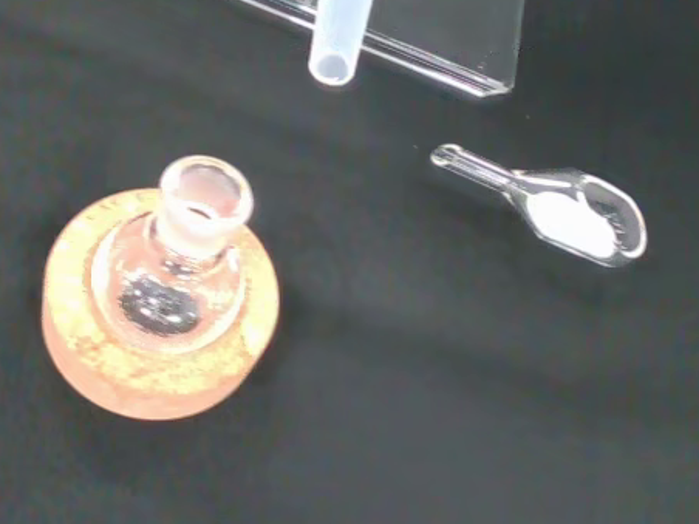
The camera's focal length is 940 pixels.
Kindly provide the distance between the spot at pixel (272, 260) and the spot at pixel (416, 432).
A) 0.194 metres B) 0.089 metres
B

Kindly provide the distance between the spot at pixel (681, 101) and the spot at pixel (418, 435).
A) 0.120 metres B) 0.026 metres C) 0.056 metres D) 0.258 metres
D

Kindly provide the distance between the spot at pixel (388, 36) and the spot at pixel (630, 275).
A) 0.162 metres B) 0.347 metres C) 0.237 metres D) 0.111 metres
A

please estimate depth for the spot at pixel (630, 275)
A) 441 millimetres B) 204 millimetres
A

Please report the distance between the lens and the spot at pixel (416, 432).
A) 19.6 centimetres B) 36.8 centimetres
B

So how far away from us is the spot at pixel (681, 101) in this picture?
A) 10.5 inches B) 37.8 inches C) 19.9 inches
C

